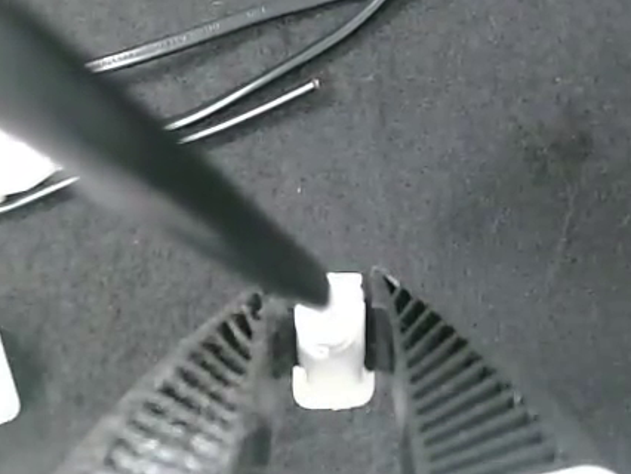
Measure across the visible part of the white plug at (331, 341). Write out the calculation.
Real size ≈ 1.2 cm
Edges: (296, 341), (365, 341)
Size in pixels = 365 − 296 = 69 px
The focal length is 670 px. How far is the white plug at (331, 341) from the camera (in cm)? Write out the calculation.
Distance = focal length × real size / size in pixels = 670 × 1.2 / 69 = 11.7 cm
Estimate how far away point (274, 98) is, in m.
0.196
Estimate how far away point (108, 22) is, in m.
0.211
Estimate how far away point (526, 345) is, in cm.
17.4
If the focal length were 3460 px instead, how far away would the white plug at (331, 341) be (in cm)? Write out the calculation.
Distance = focal length × real size / size in pixels = 3460 × 1.2 / 69 = 60.2 cm
